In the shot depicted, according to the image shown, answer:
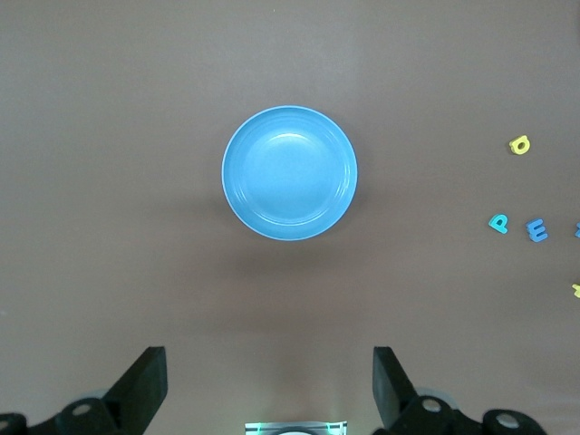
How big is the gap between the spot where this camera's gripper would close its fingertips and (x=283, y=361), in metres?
0.494

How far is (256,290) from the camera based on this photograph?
1.919 feet

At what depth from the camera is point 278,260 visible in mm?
572

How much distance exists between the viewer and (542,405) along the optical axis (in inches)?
26.09

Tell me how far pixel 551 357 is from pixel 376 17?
656mm

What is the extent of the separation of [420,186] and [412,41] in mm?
208

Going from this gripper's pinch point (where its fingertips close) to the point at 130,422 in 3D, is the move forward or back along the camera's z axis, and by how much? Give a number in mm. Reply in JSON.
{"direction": "back", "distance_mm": 45}

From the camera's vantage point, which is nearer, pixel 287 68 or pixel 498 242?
pixel 287 68

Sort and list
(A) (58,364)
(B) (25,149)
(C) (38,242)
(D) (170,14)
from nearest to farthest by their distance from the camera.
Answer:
1. (D) (170,14)
2. (B) (25,149)
3. (C) (38,242)
4. (A) (58,364)

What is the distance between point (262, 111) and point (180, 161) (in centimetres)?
14.6

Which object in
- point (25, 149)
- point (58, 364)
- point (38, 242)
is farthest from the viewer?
point (58, 364)

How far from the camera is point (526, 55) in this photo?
0.498 m

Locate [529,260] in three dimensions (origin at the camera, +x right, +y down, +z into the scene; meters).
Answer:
(0.397, 0.065, 0.583)

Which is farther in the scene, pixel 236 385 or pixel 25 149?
pixel 236 385

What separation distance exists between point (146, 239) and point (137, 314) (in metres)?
0.136

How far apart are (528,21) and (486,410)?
2.175 ft

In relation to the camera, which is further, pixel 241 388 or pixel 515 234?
pixel 241 388

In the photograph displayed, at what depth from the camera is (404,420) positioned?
100mm

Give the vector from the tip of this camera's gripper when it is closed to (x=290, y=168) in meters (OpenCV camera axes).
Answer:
(0.007, -0.142, 0.362)

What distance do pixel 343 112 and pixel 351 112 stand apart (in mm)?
11

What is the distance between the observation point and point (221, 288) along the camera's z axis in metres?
0.582

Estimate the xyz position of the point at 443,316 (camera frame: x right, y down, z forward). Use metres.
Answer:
(0.262, 0.165, 0.607)

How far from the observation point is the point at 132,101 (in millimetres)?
502

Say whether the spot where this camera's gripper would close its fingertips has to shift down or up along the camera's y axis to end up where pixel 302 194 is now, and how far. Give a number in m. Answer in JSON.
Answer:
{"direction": "up", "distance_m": 0.104}

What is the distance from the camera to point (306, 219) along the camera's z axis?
54.4cm

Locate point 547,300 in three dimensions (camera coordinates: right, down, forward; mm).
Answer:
(442, 137, 604)

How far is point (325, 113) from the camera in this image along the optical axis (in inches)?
20.22
